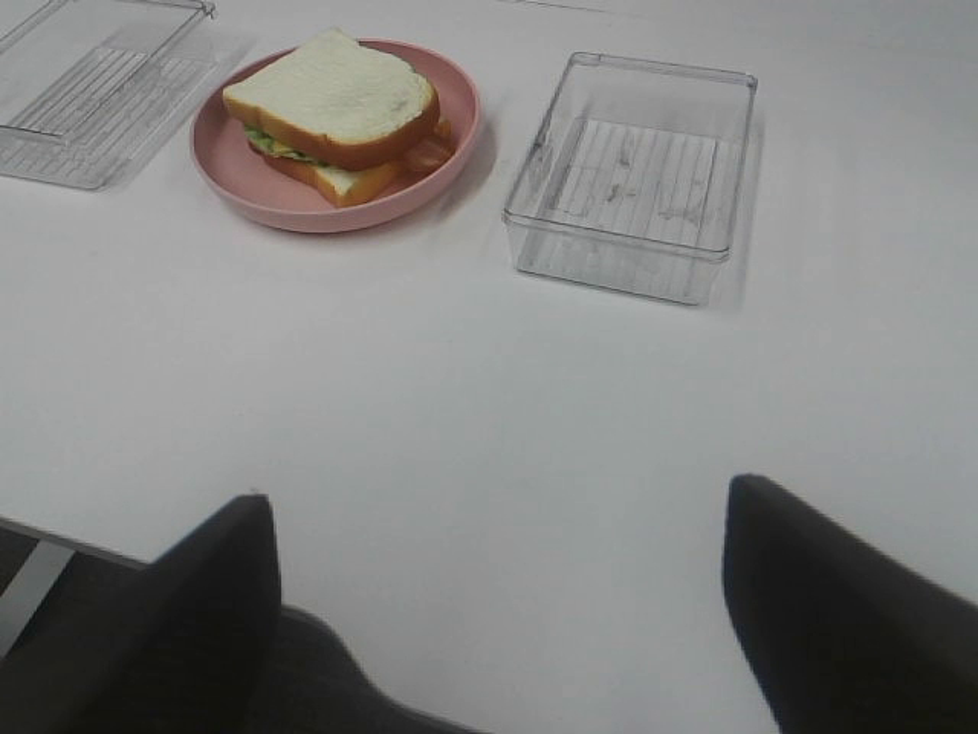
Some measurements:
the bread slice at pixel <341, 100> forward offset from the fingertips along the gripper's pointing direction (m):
0.437
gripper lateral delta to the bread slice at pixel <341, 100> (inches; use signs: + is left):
+3.5
